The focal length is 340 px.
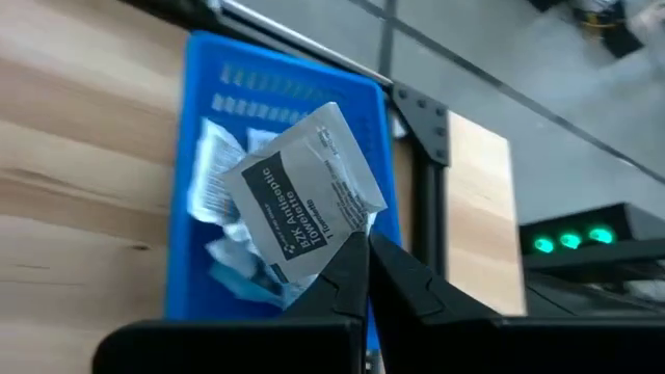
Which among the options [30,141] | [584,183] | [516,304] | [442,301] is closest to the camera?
[442,301]

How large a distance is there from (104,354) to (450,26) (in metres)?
2.359

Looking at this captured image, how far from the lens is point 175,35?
219 mm

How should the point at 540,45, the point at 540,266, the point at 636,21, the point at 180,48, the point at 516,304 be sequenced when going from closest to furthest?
1. the point at 180,48
2. the point at 516,304
3. the point at 540,266
4. the point at 540,45
5. the point at 636,21

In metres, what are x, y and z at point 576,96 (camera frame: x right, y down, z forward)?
(1.851, -0.707, 2.600)

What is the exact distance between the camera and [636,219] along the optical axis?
121.8 cm

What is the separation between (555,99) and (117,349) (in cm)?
295.6

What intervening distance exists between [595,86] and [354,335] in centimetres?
357.0

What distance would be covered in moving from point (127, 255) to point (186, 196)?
58 mm

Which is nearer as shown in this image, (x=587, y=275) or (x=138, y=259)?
(x=138, y=259)

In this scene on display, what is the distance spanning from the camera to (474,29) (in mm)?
2195

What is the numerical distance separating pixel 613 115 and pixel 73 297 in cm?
357.2

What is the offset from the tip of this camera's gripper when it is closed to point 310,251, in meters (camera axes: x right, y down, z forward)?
(-0.021, 0.005, 0.010)

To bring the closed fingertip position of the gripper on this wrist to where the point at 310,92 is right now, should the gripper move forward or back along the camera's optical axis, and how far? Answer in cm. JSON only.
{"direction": "forward", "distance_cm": 9.3}

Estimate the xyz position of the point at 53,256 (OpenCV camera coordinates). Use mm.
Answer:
(-135, 33, 157)

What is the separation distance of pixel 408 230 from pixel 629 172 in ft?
10.595

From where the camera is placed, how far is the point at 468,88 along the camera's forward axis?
6.361 feet

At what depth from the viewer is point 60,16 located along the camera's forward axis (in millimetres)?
189

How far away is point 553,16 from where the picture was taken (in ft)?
9.622

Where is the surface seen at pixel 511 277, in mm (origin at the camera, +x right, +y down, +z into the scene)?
(154, 82, 299)

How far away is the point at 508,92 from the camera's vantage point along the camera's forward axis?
2.146 metres

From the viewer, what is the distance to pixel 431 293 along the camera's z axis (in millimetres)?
66

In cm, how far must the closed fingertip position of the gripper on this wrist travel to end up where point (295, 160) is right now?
3.8

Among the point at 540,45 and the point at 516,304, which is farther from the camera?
the point at 540,45

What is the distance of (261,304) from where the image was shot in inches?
7.36

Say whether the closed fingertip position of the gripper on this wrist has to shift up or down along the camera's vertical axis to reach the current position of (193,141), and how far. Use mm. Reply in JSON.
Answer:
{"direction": "up", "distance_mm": 40}

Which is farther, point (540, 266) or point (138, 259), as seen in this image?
point (540, 266)
